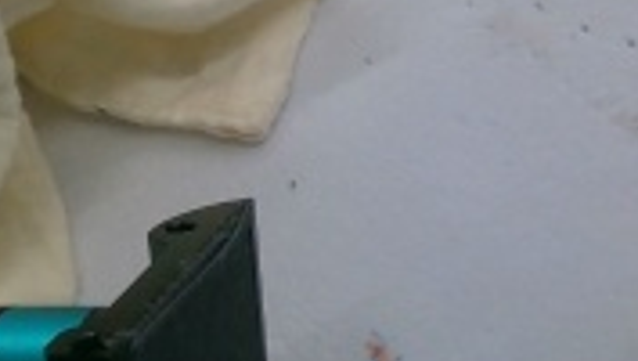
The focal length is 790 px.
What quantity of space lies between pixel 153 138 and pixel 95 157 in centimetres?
1.5

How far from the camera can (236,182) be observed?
0.201m

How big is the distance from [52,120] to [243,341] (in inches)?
5.63

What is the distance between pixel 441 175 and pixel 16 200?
0.318ft

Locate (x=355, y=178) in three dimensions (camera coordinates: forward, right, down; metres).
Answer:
(0.196, 0.010, 0.000)

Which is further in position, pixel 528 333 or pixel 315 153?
pixel 315 153

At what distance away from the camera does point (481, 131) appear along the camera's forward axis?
20.0cm

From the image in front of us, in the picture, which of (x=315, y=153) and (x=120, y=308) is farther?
(x=315, y=153)

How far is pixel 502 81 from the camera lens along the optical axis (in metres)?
0.212

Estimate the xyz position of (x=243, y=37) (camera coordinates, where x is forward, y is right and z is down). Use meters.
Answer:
(0.224, -0.020, -0.039)

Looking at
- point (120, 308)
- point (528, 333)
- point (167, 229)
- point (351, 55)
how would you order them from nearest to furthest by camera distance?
point (120, 308) < point (167, 229) < point (528, 333) < point (351, 55)

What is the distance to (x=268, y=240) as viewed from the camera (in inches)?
7.38

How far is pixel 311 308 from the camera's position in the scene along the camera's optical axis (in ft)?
0.569

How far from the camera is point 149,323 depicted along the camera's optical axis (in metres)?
0.076

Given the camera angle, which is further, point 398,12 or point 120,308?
point 398,12

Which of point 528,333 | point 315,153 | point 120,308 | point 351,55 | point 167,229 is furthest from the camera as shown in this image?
point 351,55

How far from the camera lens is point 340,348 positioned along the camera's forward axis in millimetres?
166

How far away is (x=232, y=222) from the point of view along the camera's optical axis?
0.333 feet

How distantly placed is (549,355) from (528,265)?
2.3 centimetres

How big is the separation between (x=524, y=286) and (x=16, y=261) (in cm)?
11.2

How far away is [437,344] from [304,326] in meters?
0.029

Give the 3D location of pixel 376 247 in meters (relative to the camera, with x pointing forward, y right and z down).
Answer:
(0.181, 0.014, 0.016)

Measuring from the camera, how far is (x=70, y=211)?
202 mm
